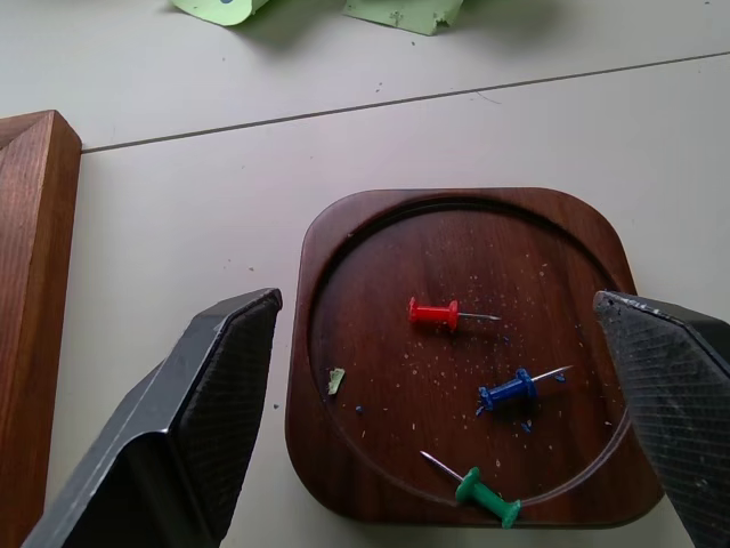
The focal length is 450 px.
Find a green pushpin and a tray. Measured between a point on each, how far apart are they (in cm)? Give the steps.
Green pushpin: pixel (472, 490), depth ≈ 11.9 cm
Tray: pixel (522, 256), depth ≈ 15.9 cm
Offset in the image plane ≈ 7.0 cm
Depth offset = 15.9 - 11.9 = 4.0 cm
Distance = √(offset in the image plane² + depth offset²) = √(7.0² + 4.0²) = 8.1 cm
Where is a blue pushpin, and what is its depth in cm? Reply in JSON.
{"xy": [520, 387], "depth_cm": 13.6}
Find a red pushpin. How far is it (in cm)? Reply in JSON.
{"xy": [429, 314], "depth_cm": 14.6}
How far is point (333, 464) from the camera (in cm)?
12.1
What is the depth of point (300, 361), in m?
0.136
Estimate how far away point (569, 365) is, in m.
0.141
